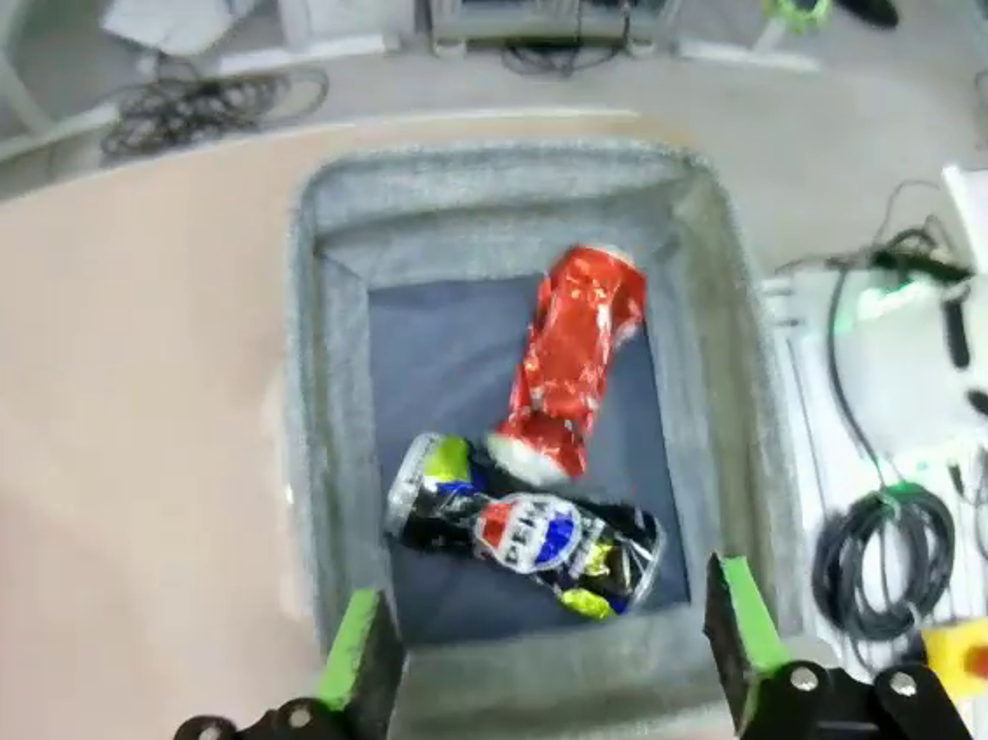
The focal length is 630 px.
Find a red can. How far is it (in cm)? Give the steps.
Position in the image: (595, 293)
Edges: (523, 478), (612, 248)
Size in the image = √((612 - 523)² + (478 - 248)²) = 247 px
True size ≈ 12.8 cm
Distance from the camera = focal length · true size / size in the image = 630 · 12.8 / 247 = 32.6 cm
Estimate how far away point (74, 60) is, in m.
1.20
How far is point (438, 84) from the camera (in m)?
1.31
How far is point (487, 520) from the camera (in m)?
0.30
